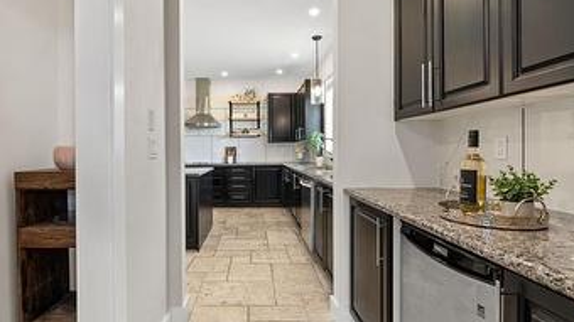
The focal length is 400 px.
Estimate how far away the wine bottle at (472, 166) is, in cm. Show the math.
Edges: (472, 129), (472, 212)
Physical size ≈ 33.8 cm
Size in the image = 212 - 129 = 83 px
Depth = focal length × physical size / size in the image = 400 × 33.8 / 83 = 162.9 cm
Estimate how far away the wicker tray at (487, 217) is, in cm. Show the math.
Edges: (440, 214), (549, 217)
Physical size ≈ 37.2 cm
Size in the image = √((549 - 440)² + (217 - 214)²) = 109 px
Depth = focal length × physical size / size in the image = 400 × 37.2 / 109 = 136.5 cm
